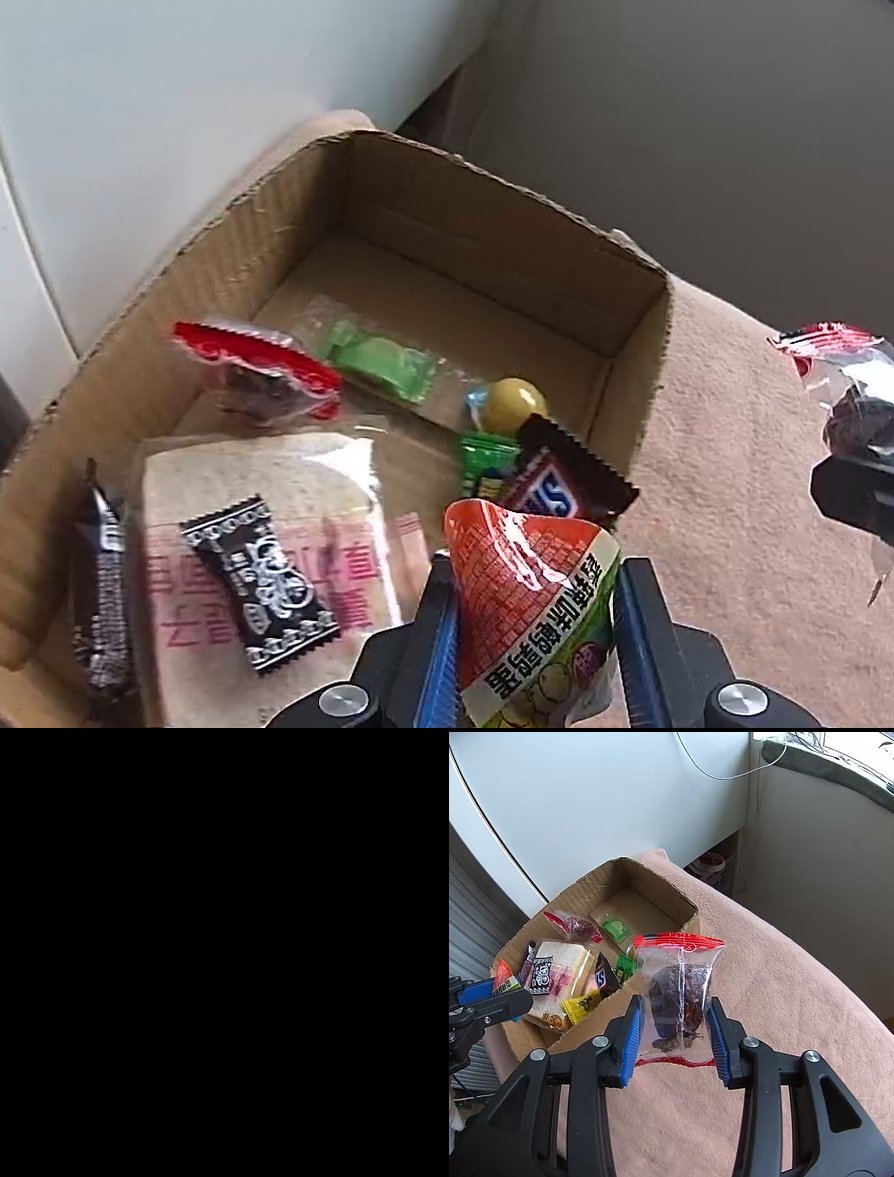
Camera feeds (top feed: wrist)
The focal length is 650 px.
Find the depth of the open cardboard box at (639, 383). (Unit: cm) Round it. About 24 cm.
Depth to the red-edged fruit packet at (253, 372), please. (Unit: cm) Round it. About 20 cm.
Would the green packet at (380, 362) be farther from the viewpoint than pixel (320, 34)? No.
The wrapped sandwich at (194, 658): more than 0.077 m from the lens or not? Yes.
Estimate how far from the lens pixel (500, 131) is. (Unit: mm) About 810 mm.
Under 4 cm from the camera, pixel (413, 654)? No.
